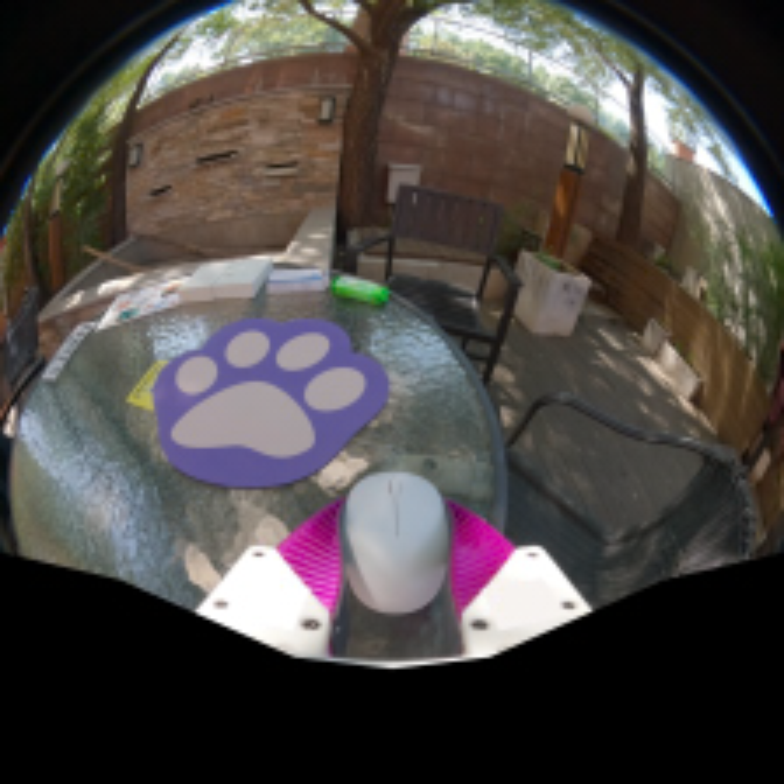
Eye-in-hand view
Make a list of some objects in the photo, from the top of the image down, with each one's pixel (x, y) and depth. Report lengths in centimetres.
- black patio chair: [463, 222]; 118.8 cm
- white book: [243, 278]; 44.8 cm
- white book: [285, 281]; 46.5 cm
- green bottle: [358, 288]; 46.3 cm
- white planter box: [551, 302]; 186.5 cm
- yellow paper: [141, 393]; 27.0 cm
- purple paw-shaped mat: [264, 404]; 28.6 cm

